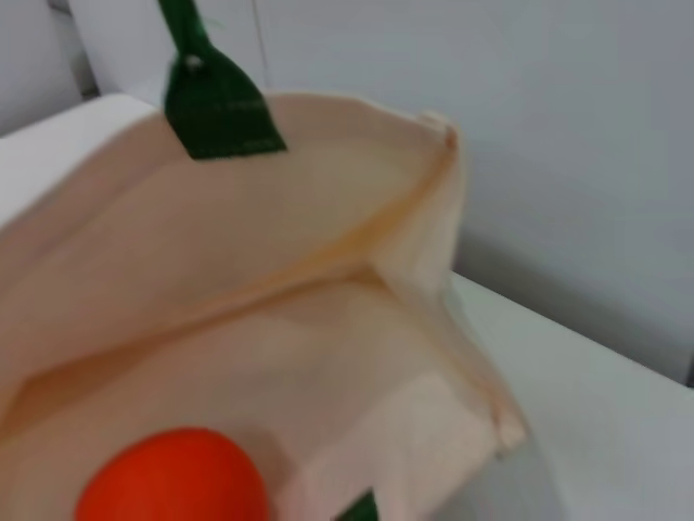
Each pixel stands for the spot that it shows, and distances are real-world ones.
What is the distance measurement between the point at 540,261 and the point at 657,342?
0.286ft

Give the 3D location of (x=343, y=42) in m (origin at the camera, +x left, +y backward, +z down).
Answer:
(0.008, -0.479, -0.159)

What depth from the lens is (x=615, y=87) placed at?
351mm

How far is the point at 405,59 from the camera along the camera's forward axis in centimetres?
44.5

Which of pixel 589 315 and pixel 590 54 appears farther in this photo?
pixel 589 315

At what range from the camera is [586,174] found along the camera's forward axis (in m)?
0.387

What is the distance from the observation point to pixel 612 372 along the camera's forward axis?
1.250 ft

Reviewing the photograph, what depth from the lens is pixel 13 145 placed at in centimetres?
73.3

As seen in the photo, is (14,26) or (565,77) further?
(14,26)

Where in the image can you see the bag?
[272, 272]

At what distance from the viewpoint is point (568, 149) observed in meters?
0.388

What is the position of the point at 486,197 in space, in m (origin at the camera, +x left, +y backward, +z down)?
(-0.091, -0.452, -0.045)

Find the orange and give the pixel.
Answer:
(168, 478)

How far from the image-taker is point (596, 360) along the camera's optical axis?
1.277 feet

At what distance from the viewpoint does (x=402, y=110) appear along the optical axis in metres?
0.470

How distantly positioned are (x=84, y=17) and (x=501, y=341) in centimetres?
67.1

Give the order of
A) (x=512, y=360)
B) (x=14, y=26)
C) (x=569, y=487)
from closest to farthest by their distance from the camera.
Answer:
1. (x=569, y=487)
2. (x=512, y=360)
3. (x=14, y=26)

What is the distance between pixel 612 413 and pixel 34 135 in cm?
67.6
